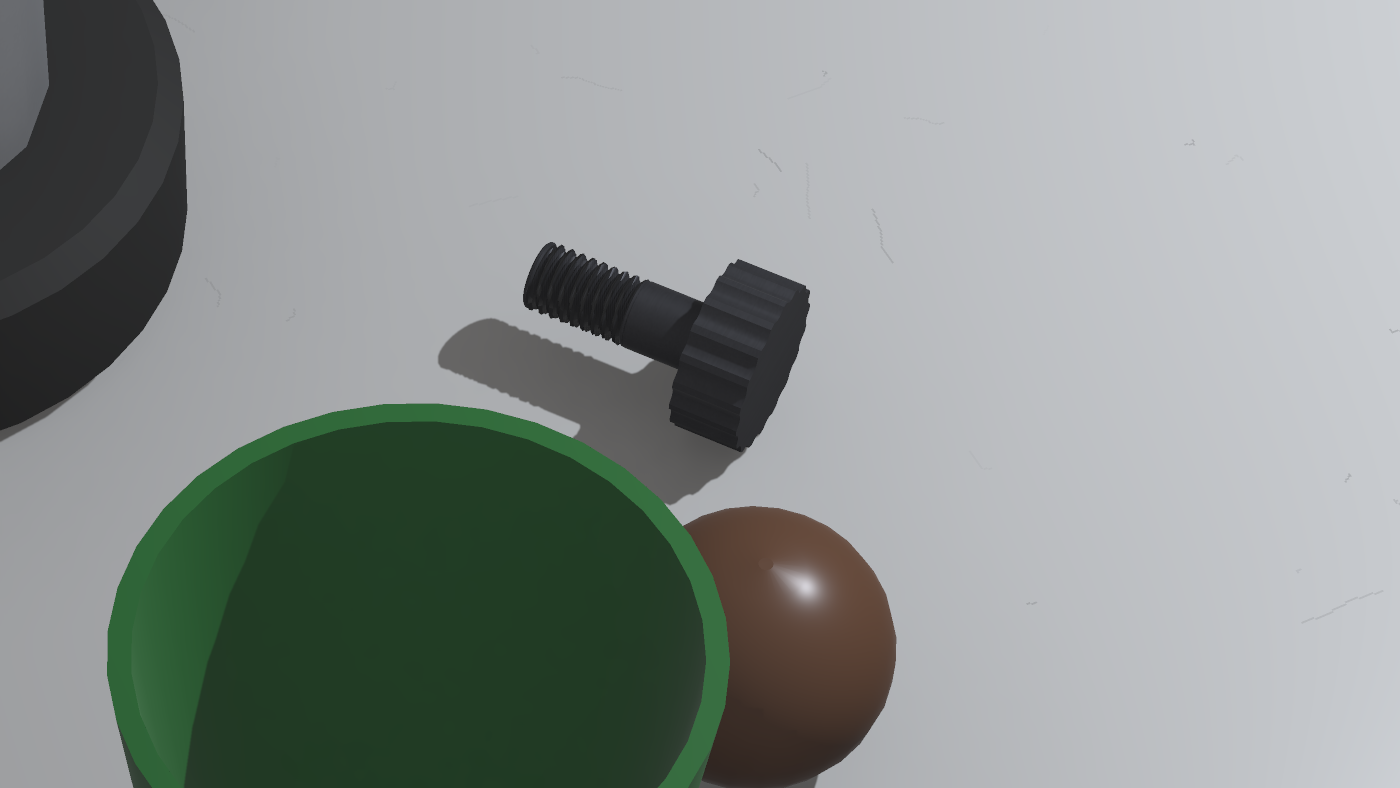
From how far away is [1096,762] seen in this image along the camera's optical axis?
67.5 centimetres

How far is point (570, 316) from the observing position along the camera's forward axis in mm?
705

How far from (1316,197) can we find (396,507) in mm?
234

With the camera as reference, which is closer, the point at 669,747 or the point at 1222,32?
the point at 669,747

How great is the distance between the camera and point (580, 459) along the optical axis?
563mm

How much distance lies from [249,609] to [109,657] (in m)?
0.04

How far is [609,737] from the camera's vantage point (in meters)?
0.59

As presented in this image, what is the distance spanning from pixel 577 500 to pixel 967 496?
0.15m

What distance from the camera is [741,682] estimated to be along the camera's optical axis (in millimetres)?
637

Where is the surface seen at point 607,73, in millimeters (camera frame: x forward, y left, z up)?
(758, 16, 56)

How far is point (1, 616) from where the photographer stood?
0.68 m

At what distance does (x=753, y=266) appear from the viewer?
70.1 cm

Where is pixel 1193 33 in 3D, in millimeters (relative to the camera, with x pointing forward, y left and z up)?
(774, -88, 64)

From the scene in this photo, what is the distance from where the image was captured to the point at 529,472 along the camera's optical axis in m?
0.57

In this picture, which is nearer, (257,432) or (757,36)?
(257,432)

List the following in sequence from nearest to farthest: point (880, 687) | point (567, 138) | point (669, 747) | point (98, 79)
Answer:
point (669, 747) → point (880, 687) → point (98, 79) → point (567, 138)

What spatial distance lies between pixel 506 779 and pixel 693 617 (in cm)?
7.1
